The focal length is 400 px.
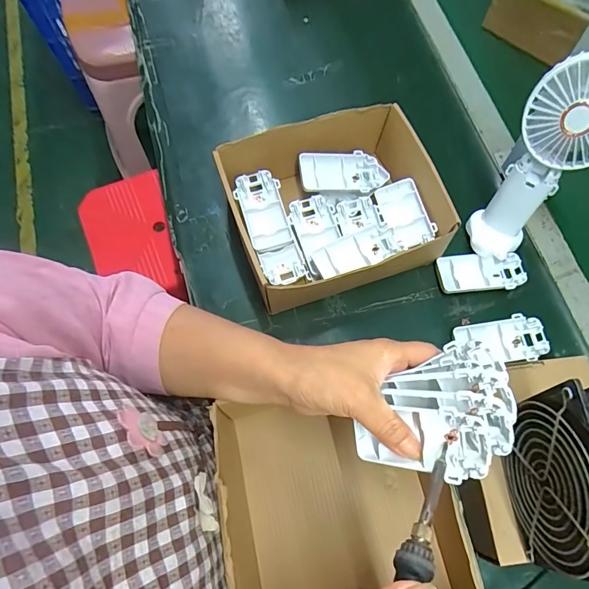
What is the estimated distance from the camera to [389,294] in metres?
0.44

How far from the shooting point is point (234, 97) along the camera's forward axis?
0.59 meters

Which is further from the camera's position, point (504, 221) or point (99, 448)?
point (504, 221)

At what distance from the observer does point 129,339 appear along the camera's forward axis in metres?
0.35

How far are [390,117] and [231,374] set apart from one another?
1.138 feet

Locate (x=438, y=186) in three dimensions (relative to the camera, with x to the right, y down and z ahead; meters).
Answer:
(0.180, -0.129, 0.500)

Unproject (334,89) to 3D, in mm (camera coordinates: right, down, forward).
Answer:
(60, -281, 600)

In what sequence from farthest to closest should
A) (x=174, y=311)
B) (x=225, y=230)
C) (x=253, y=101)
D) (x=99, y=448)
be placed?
(x=253, y=101) → (x=225, y=230) → (x=174, y=311) → (x=99, y=448)

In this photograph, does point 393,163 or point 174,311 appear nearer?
point 174,311

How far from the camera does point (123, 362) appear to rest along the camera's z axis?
0.35 metres

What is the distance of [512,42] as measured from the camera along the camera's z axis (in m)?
0.63

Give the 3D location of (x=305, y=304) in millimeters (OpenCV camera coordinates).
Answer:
(15, 14, 440)

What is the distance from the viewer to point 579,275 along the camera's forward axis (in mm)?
439

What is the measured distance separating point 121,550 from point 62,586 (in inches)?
1.75

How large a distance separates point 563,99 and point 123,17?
3.530 ft

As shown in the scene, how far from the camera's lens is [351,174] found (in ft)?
1.63

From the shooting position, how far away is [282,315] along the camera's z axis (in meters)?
0.45

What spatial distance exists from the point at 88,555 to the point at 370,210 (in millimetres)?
403

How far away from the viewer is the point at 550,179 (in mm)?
391

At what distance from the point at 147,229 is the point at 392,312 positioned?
0.59m

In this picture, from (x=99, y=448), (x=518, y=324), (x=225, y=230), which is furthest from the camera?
(x=225, y=230)

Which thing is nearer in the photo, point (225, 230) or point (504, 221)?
point (504, 221)

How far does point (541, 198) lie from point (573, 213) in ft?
0.89
